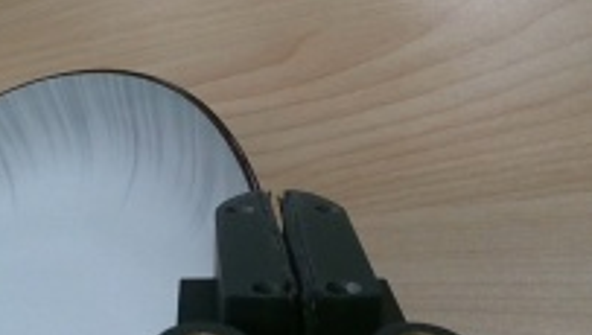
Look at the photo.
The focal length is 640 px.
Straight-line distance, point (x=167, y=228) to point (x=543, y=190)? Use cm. ~10.3 cm
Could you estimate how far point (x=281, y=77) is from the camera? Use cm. ~23.7 cm
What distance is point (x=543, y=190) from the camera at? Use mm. ~180 mm
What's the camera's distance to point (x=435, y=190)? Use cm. ~19.0 cm
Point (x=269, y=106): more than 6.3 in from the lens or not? yes
